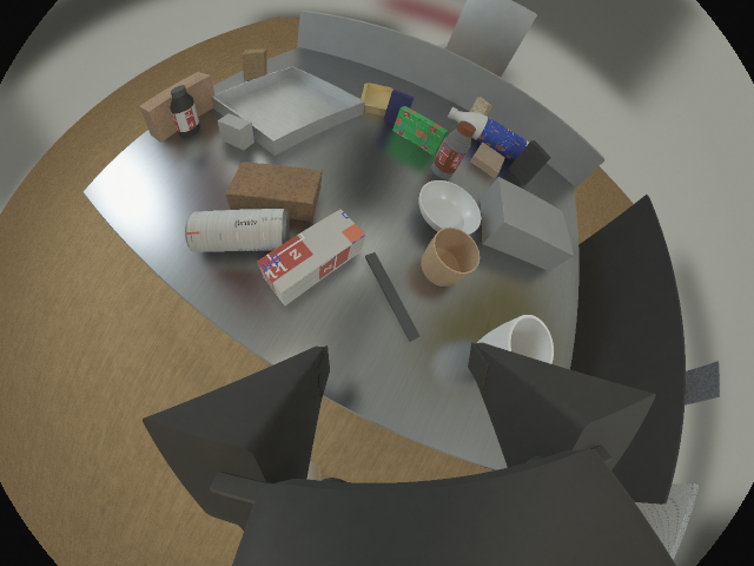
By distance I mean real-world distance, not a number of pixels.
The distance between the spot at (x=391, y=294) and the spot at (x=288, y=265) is 13.5 cm.
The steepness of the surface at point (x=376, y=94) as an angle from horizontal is 2 degrees.
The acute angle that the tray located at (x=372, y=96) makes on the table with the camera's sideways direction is 87 degrees.
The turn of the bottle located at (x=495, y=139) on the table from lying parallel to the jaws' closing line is 21 degrees.
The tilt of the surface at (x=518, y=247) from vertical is 0 degrees.
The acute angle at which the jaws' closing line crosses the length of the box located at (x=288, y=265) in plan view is 42 degrees.
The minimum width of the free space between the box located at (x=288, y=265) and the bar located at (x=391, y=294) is 0.9 cm.
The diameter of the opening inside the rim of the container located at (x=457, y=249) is 6.5 cm.
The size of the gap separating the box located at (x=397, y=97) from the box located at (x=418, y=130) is 1.0 cm.
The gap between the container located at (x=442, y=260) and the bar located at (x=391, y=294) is 5.2 cm.
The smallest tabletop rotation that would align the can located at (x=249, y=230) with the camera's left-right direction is 6 degrees.
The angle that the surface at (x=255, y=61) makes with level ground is 90 degrees.
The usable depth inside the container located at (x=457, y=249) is 4.9 cm.
